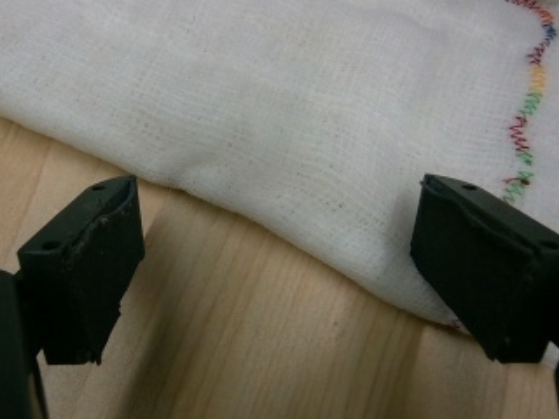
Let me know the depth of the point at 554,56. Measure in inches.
5.1
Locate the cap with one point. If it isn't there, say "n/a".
n/a
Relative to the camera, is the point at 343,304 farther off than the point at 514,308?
yes
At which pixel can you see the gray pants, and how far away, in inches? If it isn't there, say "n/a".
n/a
